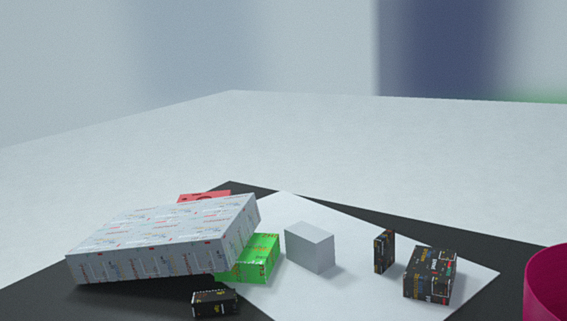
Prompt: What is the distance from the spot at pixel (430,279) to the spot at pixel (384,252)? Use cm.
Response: around 8 cm

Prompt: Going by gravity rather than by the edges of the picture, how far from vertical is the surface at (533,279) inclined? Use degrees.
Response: around 3 deg

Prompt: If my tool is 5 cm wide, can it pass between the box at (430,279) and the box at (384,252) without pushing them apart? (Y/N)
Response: N

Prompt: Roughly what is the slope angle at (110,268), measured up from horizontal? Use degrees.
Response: around 90 deg

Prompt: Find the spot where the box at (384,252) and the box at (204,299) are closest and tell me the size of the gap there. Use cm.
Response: around 19 cm

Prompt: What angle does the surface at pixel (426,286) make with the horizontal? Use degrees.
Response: around 90 deg

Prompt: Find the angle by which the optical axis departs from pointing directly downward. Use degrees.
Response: around 72 deg

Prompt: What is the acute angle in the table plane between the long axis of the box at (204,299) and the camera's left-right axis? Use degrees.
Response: around 4 deg

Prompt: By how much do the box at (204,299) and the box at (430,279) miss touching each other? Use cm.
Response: around 20 cm

